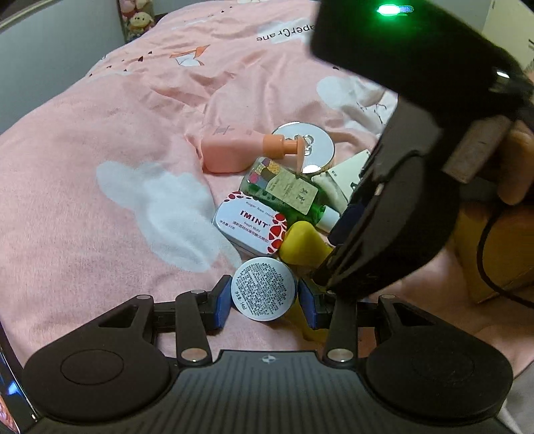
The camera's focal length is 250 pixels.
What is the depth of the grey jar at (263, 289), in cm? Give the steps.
Physical size ≈ 3.7 cm
Opposite edges: (263, 257), (263, 321)
Size in the image = 321 - 257 = 64 px
Distance = focal length × physical size / size in the image = 250 × 3.7 / 64 = 14.5 cm
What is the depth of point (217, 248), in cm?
16.5
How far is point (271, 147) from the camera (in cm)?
23.3
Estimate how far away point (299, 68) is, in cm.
31.5
